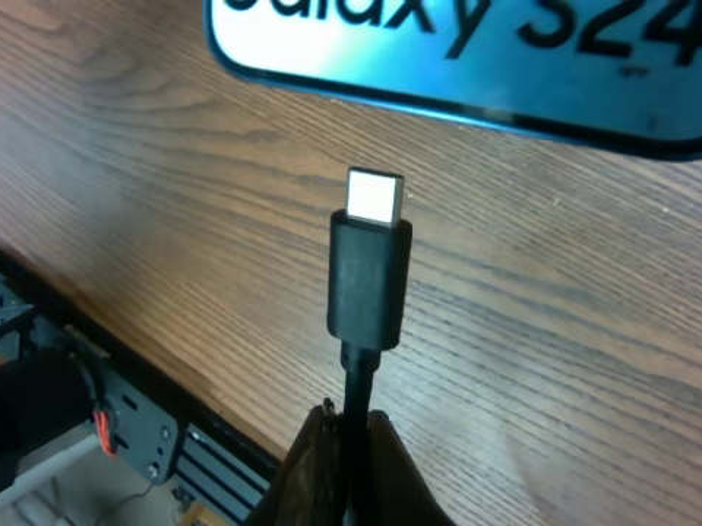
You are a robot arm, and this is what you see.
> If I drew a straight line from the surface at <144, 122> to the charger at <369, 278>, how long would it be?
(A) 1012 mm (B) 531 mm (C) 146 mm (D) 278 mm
(D) 278 mm
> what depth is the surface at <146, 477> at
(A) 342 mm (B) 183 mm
(A) 342 mm
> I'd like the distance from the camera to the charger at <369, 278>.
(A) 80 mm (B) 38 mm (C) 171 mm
(A) 80 mm
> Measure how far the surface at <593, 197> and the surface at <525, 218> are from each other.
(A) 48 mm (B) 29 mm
(B) 29 mm
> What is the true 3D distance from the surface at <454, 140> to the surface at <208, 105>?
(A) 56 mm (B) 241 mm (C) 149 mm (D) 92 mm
(C) 149 mm
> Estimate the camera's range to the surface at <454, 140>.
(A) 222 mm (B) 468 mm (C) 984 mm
(A) 222 mm
